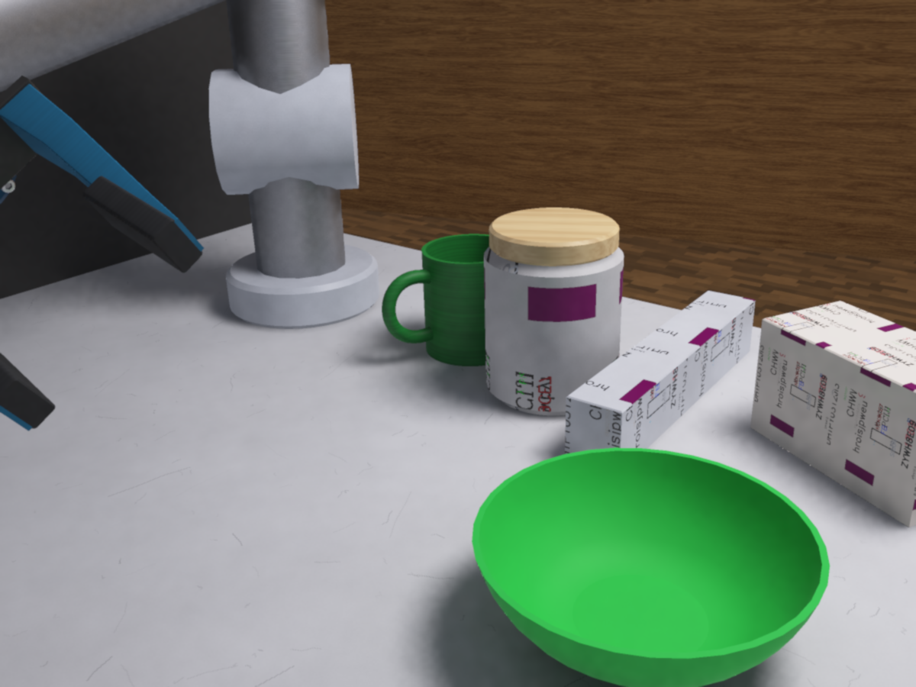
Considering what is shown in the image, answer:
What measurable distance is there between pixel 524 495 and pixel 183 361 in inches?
13.78

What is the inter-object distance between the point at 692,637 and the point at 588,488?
3.49 inches

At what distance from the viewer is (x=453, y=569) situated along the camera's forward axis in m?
0.454

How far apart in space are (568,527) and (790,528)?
4.05 inches

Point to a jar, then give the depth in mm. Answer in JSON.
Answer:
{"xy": [550, 304], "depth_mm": 560}

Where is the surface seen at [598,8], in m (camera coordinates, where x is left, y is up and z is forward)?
(-0.442, 1.051, 2.895)

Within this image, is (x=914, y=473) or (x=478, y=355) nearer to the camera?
(x=914, y=473)

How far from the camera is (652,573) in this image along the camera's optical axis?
1.443 feet

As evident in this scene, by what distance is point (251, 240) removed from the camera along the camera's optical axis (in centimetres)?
97.4

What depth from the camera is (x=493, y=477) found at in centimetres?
53.1

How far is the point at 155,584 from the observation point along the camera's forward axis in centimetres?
45.0

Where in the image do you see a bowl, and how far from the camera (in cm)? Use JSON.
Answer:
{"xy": [649, 565], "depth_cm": 44.5}

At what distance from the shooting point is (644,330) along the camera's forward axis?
0.720 meters

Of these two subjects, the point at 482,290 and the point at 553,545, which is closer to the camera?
the point at 553,545

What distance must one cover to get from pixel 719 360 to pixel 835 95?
7.912 ft

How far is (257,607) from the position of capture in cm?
43.2

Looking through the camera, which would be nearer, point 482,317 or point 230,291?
point 482,317

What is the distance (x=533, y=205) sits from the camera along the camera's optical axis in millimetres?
3236

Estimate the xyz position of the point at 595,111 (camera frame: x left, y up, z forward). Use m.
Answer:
(-0.449, 0.762, 3.023)
